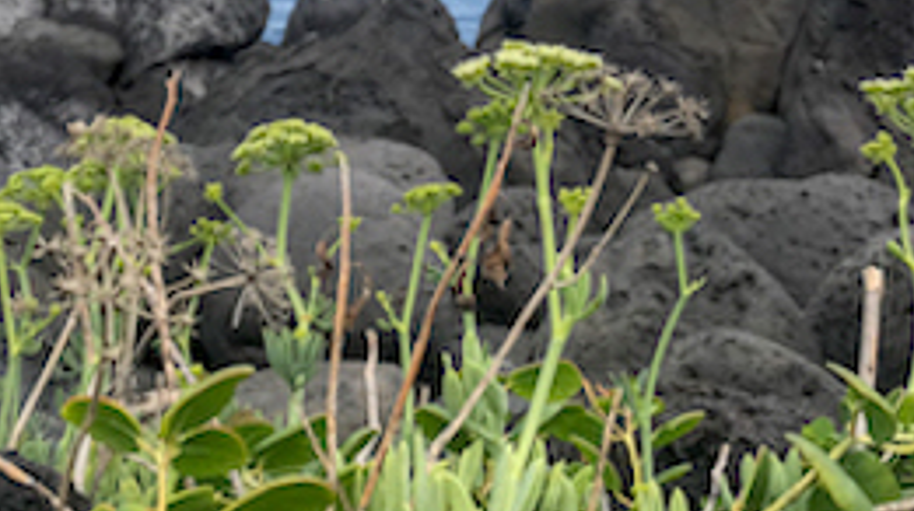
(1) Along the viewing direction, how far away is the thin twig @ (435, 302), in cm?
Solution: About 84.6 centimetres
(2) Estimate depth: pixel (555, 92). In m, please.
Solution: About 1.053 metres
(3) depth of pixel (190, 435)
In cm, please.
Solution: About 82.2 centimetres
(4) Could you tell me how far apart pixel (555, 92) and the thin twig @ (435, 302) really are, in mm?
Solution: About 235 millimetres
